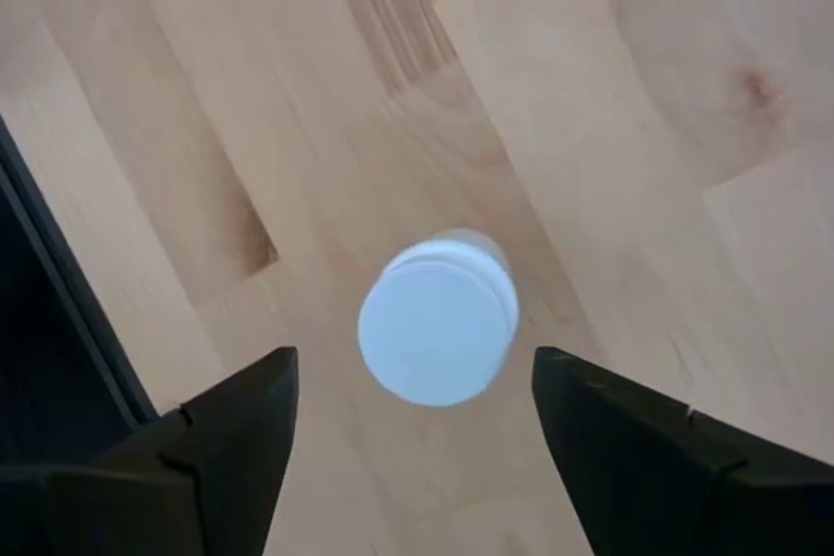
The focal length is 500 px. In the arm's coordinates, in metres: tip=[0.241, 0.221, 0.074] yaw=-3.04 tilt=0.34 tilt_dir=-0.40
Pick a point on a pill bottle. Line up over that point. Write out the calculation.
Pill bottle: at (439, 318)
Where the gripper would land: (419, 355)
Error right in the image ≈ 0.004 m
Error up in the image ≈ 0.009 m
Image right, in the arm's axes = (cos(yaw), sin(yaw)) = (cos(-3.04), sin(-3.04)) = (-0.995, -0.101)
Image up, in the arm's axes = (-sin(yaw), cos(yaw)) = (0.101, -0.995)
Move = error right * image right + error up * image up = 0.004 * (-0.995, -0.101) + 0.009 * (0.101, -0.995) = (-0.003, -0.009) m
Goal = tip + move = (0.241, 0.221) + (-0.003, -0.009) = (0.238, 0.212) m
Length of the move = sqrt((-0.003)^2 + (-0.009)^2) = 0.009 m
Lined up to begin with (within 0.02 m)? 0.009 < 0.02, so yes
